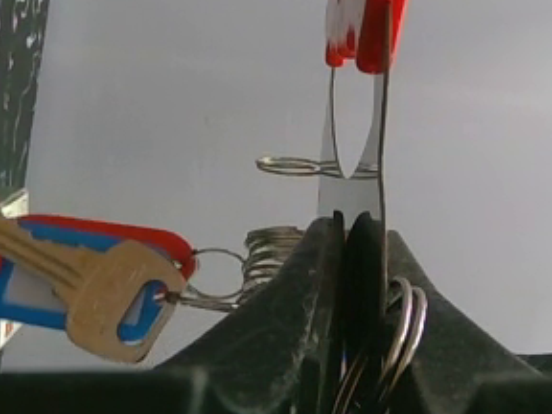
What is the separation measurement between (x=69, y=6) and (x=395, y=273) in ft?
2.318

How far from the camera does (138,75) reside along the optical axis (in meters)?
0.763

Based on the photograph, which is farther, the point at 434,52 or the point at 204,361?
the point at 434,52

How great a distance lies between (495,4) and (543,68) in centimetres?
8.5

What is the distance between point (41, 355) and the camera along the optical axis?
73.9cm

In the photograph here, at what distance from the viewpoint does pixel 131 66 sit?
2.505 ft

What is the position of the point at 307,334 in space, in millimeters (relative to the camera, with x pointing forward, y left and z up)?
(90, -4, -15)

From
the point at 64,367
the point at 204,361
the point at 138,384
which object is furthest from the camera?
the point at 64,367

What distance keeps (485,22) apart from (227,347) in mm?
749

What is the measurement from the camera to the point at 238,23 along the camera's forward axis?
76.9 cm

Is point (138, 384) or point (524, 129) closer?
point (138, 384)

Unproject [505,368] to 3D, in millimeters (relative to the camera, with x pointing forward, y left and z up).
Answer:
(76, -23, -17)

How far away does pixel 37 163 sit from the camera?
74.8 cm

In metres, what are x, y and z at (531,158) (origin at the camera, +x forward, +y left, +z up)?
(0.754, -0.266, 0.050)

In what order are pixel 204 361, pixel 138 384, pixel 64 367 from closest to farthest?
pixel 138 384, pixel 204 361, pixel 64 367

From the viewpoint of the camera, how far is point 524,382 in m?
0.033

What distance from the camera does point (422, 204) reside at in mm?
751

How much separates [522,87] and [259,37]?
11.00 inches

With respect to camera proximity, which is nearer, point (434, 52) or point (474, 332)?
point (474, 332)

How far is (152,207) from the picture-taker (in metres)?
0.753

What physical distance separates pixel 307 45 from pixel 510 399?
2.477ft

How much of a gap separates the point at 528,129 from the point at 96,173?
43.7cm

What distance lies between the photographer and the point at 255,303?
10.2cm
